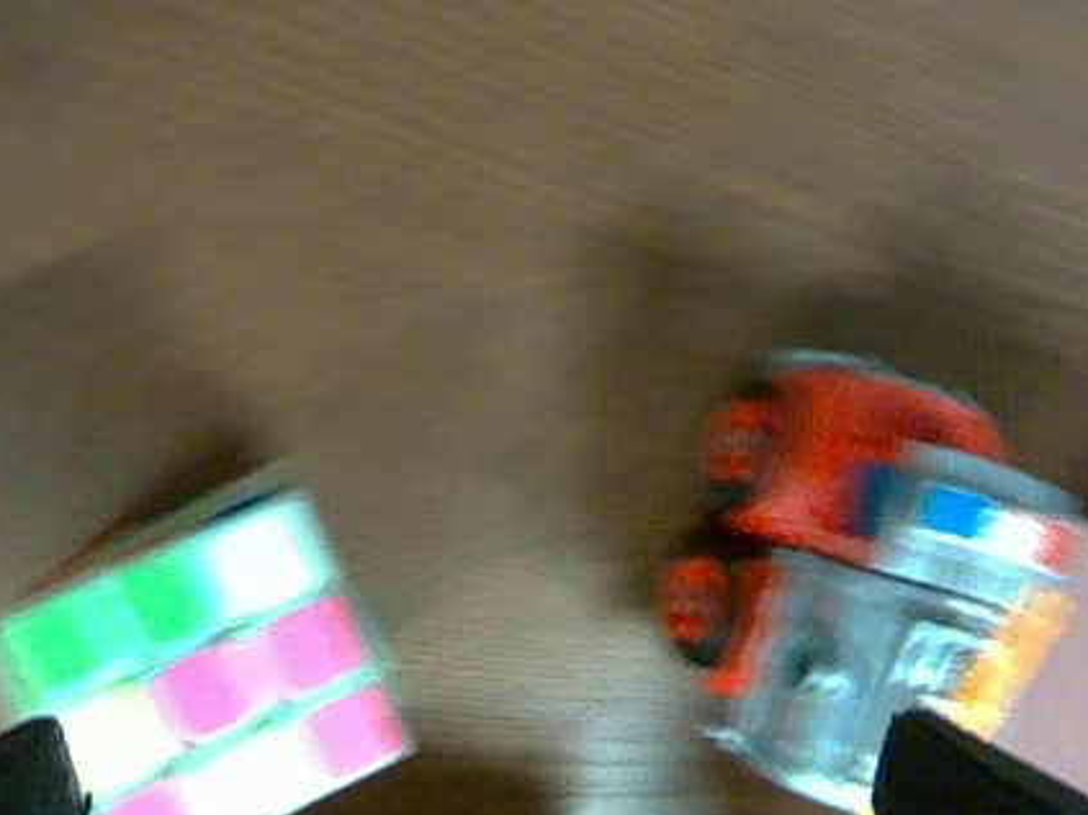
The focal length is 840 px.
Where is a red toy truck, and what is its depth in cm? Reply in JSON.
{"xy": [811, 428], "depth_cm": 18.7}
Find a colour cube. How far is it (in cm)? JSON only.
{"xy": [201, 659], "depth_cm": 15.1}
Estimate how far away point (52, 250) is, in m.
0.19
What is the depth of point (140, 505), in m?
0.20
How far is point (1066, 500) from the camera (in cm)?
26.6
